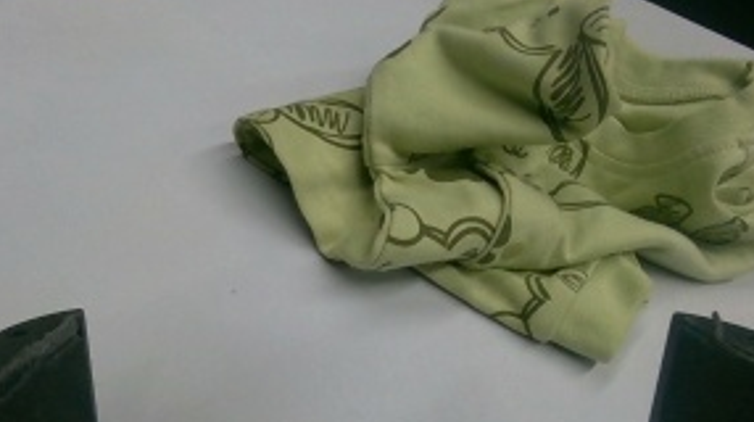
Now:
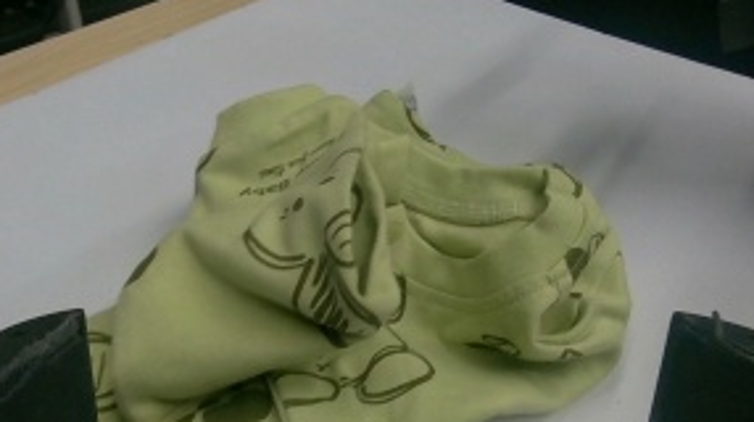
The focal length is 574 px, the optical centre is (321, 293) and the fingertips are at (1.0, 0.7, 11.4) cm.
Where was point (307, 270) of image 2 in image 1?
[554, 57]
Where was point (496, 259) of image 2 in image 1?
[688, 125]
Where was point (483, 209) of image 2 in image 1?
[680, 90]
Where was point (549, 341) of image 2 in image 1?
[724, 204]
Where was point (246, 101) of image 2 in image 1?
out of view
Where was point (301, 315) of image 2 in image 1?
[533, 102]
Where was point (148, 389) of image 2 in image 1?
[395, 129]
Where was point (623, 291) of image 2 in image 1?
out of view
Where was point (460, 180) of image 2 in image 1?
[660, 69]
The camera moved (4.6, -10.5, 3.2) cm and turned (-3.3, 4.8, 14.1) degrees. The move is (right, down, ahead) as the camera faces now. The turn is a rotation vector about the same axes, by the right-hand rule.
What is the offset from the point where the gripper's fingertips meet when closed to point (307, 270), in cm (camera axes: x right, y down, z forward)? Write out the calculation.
In image 1: (554, 57)
Lens distortion: small
Without the rotation = (554, 57) rotated by (3.3, -4.8, -14.1) degrees = (438, -20)
Shift in y = -20 - 270 = -290 px
Pixels from centre = -20 - 293 = -313 px
Depth = (focal length · move down - pixels from centre · move ahead) / shift = (574 · (-10.5) - (-313) · 3.2) / (-290) = (-6027 - (-1001.6)) / (-290) = -5025.4 / (-290) = 17.3 cm
Right of the camera = (x - centre x) · depth / focal length = (307 - 321) · 17.3 / 574 = -0.4 cm
Down from the camera = (y - centre y) · depth / focal length = (270 - 293) · 17.3 / 574 = -0.7 cm
Offset = (right, down, depth) - fingertips = (-0.4, -0.7, 17.3) - (1.0, 0.7, 11.4) = (-1.4, -1.4, 5.9) cm
Between the fingers? no
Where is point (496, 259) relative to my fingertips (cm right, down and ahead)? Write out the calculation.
In image 1: (688, 125)
Lens distortion: small
Without the rotation = (688, 125) rotated by (3.3, -4.8, -14.1) degrees = (578, 20)
Shift in y = 20 - 259 = -239 px
Pixels from centre = 20 - 293 = -273 px
Depth = (focal length · move down - pixels from centre · move ahead) / shift = (574 · (-10.5) - (-273) · 3.2) / (-239) = (-6027 - (-873.6)) / (-239) = -5153.4 / (-239) = 21.6 cm
Right of the camera = (x - centre x) · depth / focal length = (496 - 321) · 21.6 / 574 = 6.6 cm
Down from the camera = (y - centre y) · depth / focal length = (259 - 293) · 21.6 / 574 = -1.3 cm
Offset = (right, down, depth) - fingertips = (6.6, -1.3, 21.6) - (1.0, 0.7, 11.4) = (5.6, -2.0, 10.2) cm
Between the fingers? no
